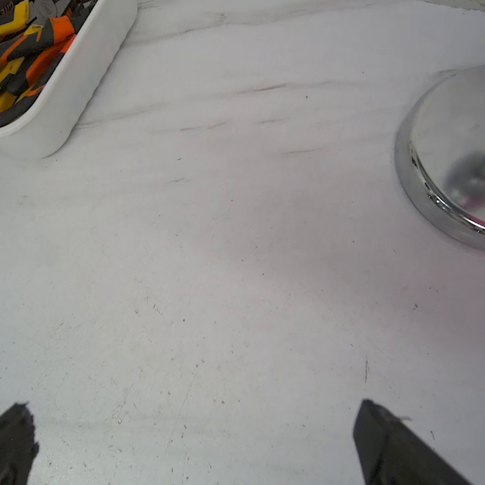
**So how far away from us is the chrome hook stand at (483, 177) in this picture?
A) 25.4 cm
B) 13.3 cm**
A

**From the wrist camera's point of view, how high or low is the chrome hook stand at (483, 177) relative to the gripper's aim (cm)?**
1.0 cm up

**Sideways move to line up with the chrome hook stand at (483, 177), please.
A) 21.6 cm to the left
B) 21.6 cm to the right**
B

